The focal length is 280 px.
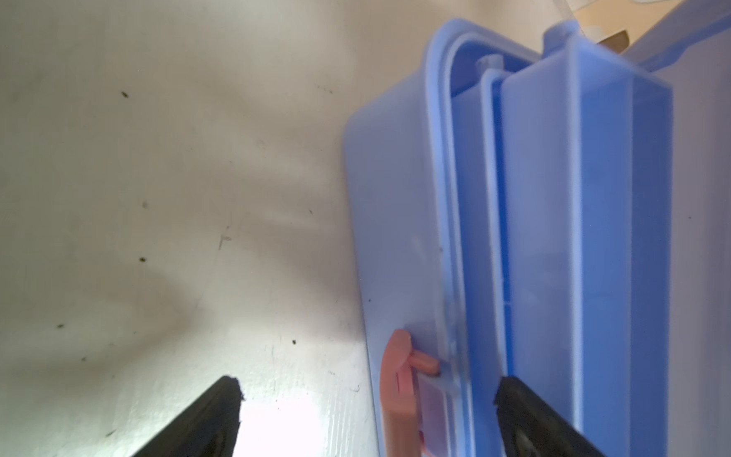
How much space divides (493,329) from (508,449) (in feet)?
0.111

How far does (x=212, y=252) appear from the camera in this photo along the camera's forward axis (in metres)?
0.115

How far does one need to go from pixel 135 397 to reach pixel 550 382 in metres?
0.145

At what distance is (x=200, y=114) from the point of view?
0.112 m

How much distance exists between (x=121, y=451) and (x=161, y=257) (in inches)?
2.60

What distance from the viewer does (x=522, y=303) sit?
0.303 ft

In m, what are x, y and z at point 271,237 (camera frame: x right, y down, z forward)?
(-0.043, 0.004, 0.129)

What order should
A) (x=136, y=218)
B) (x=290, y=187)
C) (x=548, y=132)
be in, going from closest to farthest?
(x=548, y=132)
(x=136, y=218)
(x=290, y=187)

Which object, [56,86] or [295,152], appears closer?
[56,86]

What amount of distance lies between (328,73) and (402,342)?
4.97 inches

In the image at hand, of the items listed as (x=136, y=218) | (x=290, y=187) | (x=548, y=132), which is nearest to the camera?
(x=548, y=132)

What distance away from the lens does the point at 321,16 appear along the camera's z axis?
0.461 ft

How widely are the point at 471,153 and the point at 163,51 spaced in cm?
11.6

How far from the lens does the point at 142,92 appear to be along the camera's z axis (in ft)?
0.334

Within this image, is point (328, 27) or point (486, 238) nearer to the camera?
point (486, 238)

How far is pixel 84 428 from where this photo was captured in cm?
9.4

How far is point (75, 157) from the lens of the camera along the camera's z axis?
92 millimetres

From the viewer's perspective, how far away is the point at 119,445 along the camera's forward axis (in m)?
0.100

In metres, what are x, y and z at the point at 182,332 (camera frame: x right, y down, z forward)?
(-0.072, 0.039, 0.110)

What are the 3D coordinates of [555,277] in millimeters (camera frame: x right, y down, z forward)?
(58, 14, 84)

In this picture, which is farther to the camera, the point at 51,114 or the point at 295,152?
the point at 295,152

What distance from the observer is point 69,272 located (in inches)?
3.63
